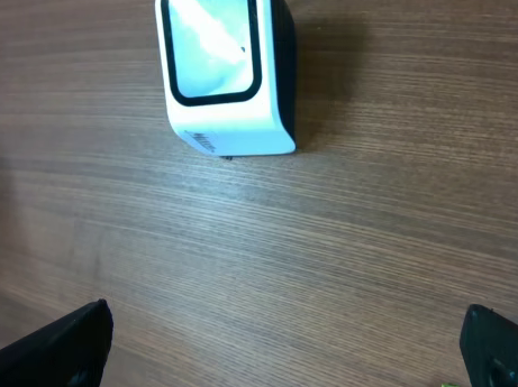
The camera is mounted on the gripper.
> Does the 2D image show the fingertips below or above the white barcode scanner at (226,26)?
below
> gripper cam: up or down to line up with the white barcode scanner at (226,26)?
up
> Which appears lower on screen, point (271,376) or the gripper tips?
point (271,376)
